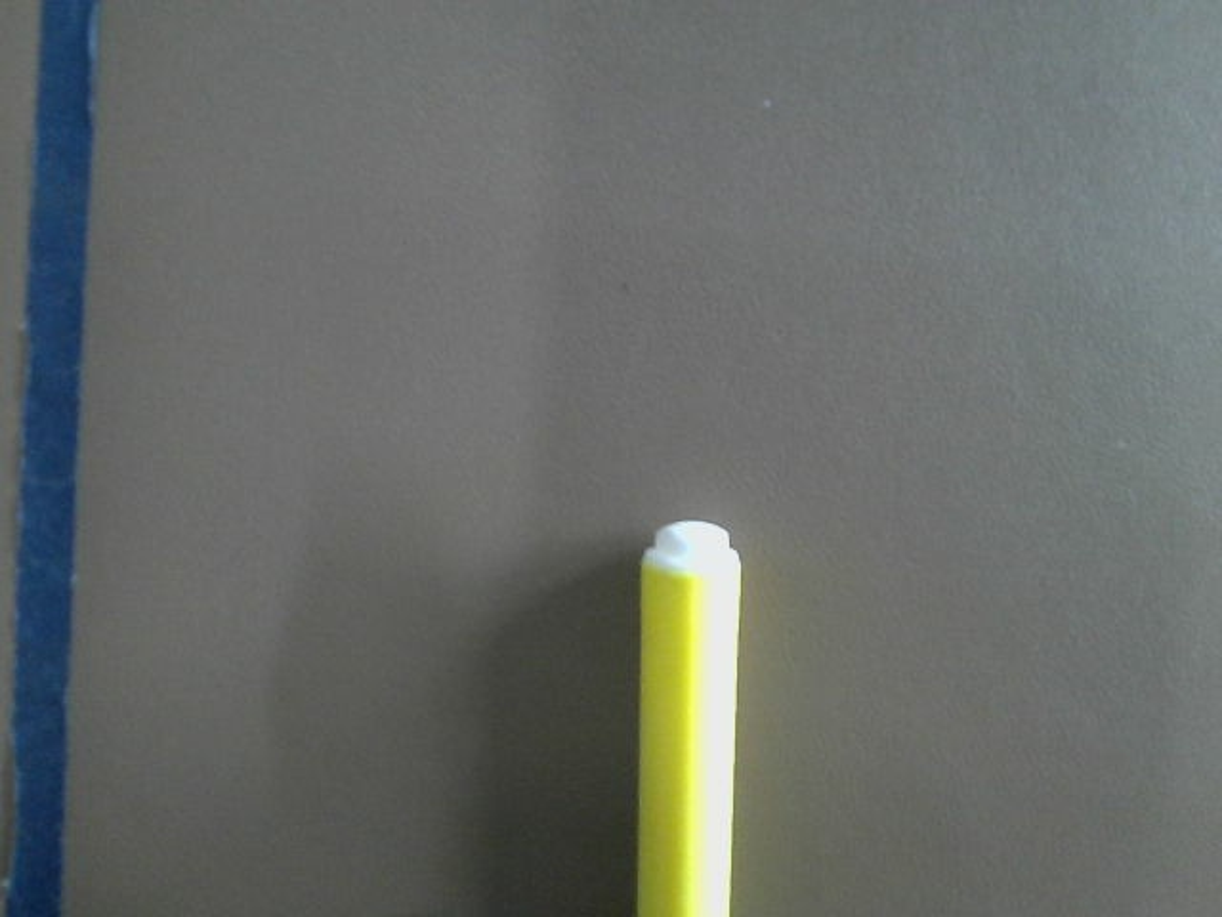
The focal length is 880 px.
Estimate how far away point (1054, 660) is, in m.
0.154
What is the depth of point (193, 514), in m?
0.152
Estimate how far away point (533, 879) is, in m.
0.157
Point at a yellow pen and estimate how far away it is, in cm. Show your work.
Location: (690, 568)
Endpoints: (640, 718), (733, 720)
Span in pixels = sqrt((733 - 640)^2 + (720 - 718)^2) = 93 px
Actual span ≈ 1.5 cm
Distance = focal length * actual span / span in pixels = 880 * 1.5 / 93 = 14.2 cm
